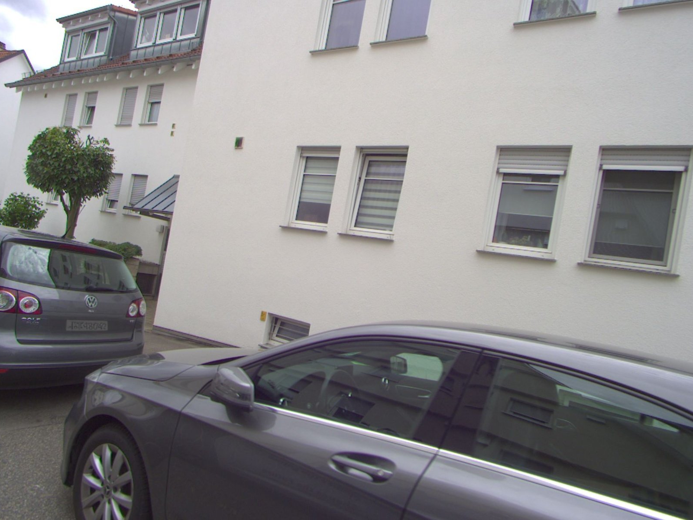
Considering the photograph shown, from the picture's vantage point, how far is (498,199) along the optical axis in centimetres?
544

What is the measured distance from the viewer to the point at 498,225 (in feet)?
17.7

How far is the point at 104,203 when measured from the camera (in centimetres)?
1392

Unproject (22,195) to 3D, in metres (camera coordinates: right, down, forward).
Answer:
(-10.65, -2.05, 13.85)

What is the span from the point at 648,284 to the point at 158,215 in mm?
11744

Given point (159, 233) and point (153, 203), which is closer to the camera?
point (153, 203)

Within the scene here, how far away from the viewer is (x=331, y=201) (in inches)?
267

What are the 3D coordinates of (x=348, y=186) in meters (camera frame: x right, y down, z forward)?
(0.03, -1.06, 6.38)

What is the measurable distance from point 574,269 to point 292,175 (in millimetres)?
4269

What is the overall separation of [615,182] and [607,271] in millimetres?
1020

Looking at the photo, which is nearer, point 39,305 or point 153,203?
point 39,305

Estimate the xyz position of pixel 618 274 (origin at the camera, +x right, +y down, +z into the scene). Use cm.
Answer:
(289, 15, 463)

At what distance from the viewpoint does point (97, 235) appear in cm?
1378

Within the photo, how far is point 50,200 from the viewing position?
15.7m

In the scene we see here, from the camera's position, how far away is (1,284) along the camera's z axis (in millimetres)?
3423

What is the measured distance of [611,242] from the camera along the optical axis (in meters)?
4.87

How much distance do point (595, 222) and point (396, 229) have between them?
242cm

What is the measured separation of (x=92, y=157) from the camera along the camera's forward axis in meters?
11.0

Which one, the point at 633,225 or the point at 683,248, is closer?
the point at 683,248

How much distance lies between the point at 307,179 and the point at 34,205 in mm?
12078

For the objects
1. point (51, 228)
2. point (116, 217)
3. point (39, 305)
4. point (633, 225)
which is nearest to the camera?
point (39, 305)

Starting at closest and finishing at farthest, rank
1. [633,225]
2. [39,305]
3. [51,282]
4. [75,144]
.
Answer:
[39,305]
[51,282]
[633,225]
[75,144]

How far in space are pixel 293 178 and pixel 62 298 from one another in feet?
13.0
